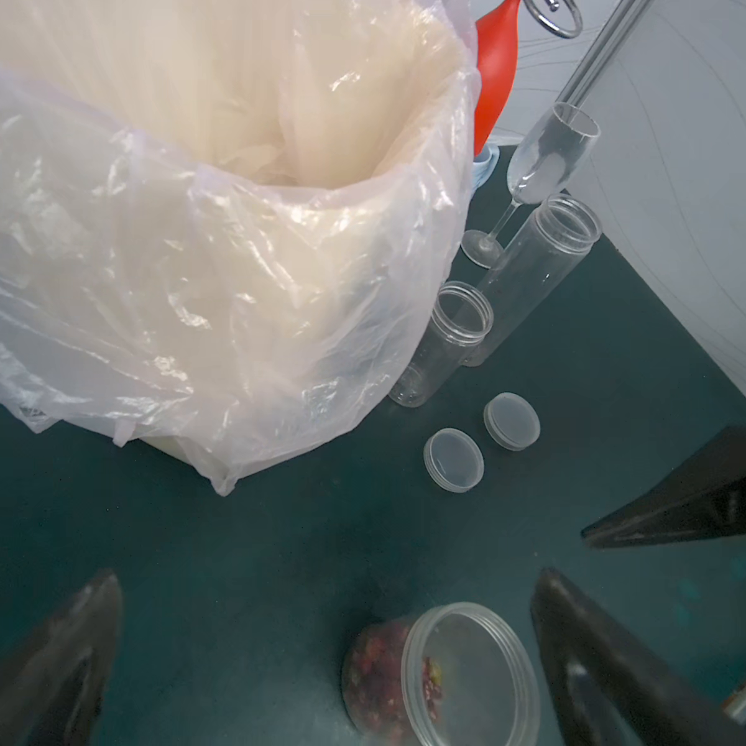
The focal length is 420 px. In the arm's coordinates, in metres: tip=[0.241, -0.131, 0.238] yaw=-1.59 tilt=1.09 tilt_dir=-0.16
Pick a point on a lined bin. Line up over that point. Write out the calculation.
Lined bin: at (122, 259)
Spot straight below the gripper: (234, 644)
Error right in the picture: about -0.059 m
Error up in the picture: about 0.070 m
Picture right, in the arm's axes = (cos(yaw), sin(yaw)) = (cos(-1.59), sin(-1.59)) = (-0.019, -1.000)
Picture up, in the arm's axes = (-sin(yaw), cos(yaw)) = (1.000, -0.019)
Move = error right * picture right + error up * picture up = -0.059 * (-0.019, -1.000) + 0.070 * (1.000, -0.019) = (0.071, 0.058) m
Target = tip + move = (0.241, -0.131) + (0.071, 0.058) = (0.312, -0.073) m
Length of the move = sqrt(0.071^2 + 0.058^2) = 0.092 m
Lined up before the move (within 0.02 m)? 0.092 >= 0.02, so no
